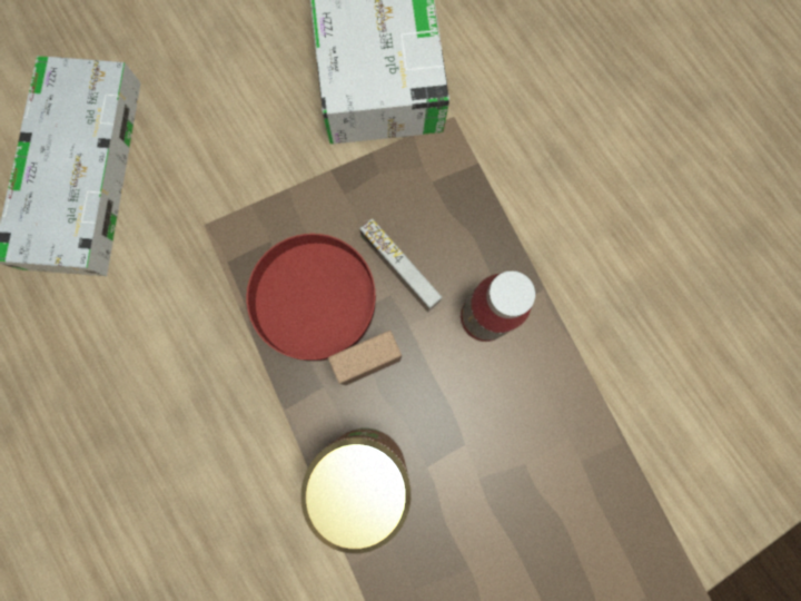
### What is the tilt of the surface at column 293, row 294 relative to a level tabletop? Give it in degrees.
approximately 0 degrees

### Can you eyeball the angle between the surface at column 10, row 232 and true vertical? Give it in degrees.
approximately 90 degrees

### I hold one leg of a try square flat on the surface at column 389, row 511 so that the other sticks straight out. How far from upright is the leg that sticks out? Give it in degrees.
approximately 0 degrees

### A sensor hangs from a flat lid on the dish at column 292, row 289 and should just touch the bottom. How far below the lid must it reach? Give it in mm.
approximately 24 millimetres

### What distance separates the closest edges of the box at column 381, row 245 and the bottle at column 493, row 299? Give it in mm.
approximately 19 millimetres

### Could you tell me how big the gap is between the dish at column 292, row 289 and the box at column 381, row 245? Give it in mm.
approximately 14 millimetres

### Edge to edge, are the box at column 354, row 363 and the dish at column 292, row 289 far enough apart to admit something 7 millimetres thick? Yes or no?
no

